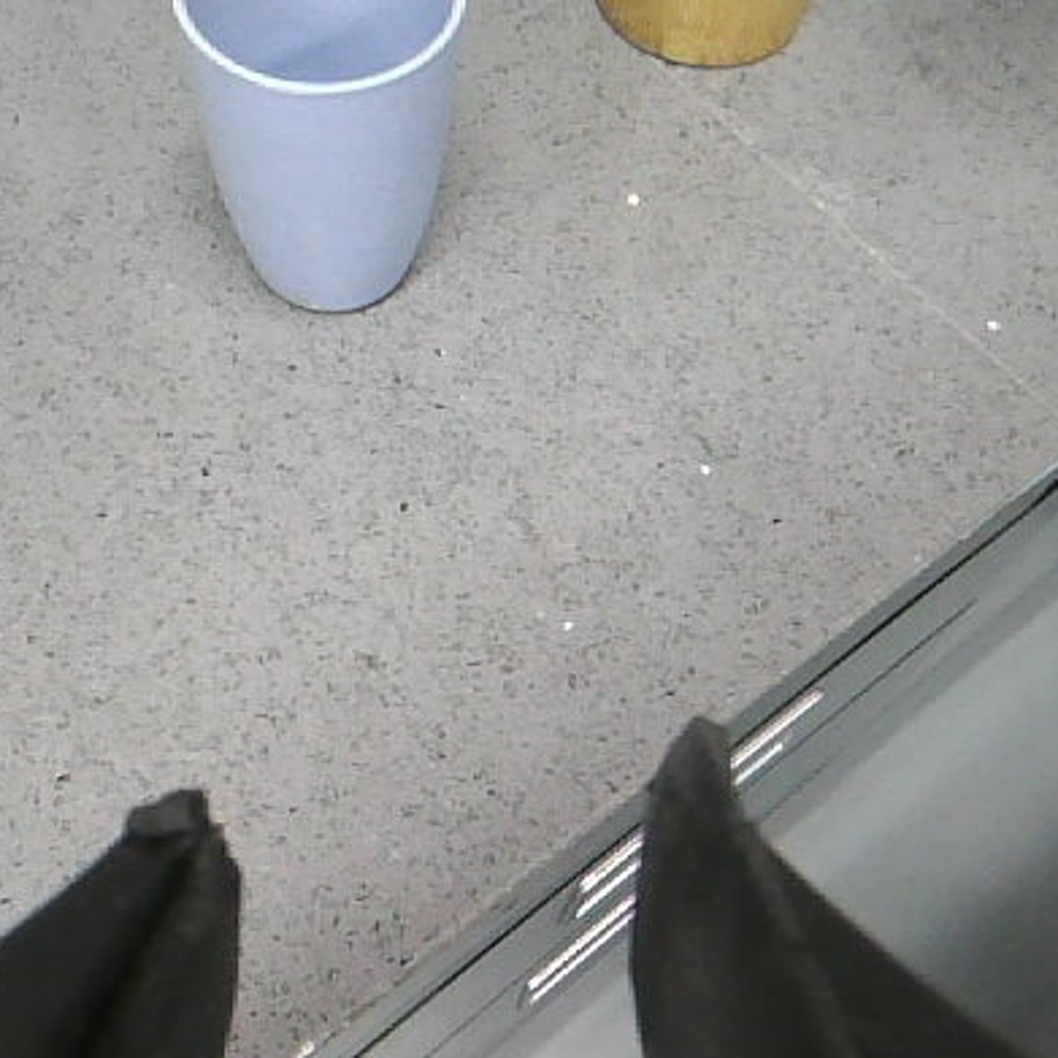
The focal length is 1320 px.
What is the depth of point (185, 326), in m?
0.432
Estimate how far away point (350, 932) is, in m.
0.345
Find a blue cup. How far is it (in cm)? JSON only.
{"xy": [326, 96], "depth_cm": 33.6}
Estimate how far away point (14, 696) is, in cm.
37.1
